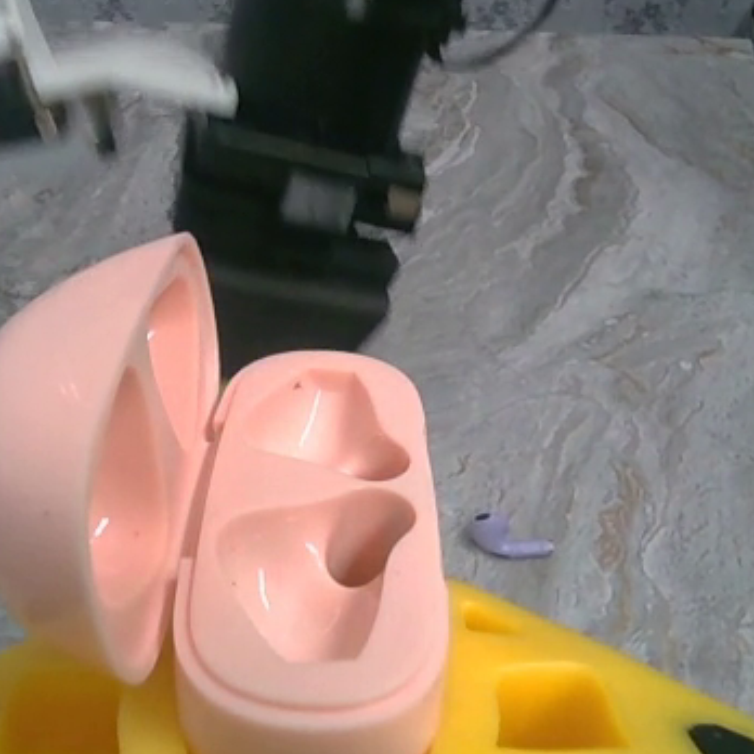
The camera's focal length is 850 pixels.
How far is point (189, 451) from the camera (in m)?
0.078
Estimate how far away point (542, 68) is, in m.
0.589
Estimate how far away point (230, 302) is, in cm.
22.9
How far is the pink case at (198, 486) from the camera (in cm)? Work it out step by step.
Real size ≈ 4.4 cm
Endpoints: (24, 310), (437, 727)
Size in pixels = √((437 − 24)² + (727 − 310)²) = 587 px
Depth = focal length × real size / size in pixels = 850 × 4.4 / 587 = 6.4 cm
